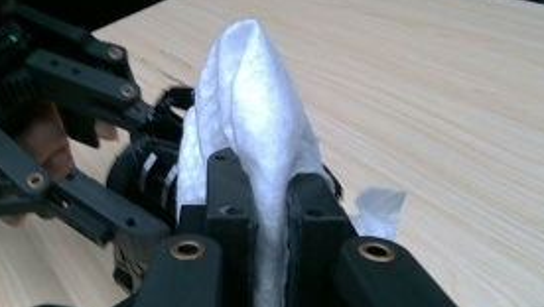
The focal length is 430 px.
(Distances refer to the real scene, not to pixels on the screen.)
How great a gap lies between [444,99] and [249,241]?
33.0 cm

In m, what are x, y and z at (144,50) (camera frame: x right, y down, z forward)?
(-0.144, -0.117, 0.468)

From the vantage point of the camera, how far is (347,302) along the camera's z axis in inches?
2.64

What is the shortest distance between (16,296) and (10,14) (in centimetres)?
17.6

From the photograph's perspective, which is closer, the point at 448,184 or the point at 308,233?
the point at 308,233

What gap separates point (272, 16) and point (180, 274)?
478mm

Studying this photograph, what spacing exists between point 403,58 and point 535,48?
11.3cm

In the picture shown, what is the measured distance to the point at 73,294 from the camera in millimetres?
246

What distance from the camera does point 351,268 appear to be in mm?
67

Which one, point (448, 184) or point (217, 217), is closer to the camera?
point (217, 217)

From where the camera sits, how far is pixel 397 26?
0.465 metres

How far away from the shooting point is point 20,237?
0.279m

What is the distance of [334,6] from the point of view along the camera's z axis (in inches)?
20.11

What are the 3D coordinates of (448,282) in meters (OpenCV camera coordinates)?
(0.095, 0.070, 0.248)

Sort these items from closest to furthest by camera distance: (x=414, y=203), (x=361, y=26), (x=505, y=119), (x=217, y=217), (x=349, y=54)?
(x=217, y=217) < (x=414, y=203) < (x=505, y=119) < (x=349, y=54) < (x=361, y=26)

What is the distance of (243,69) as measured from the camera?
100 millimetres

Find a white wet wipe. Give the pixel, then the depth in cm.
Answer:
(245,111), 9.4 cm

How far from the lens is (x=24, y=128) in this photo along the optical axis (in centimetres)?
18.2
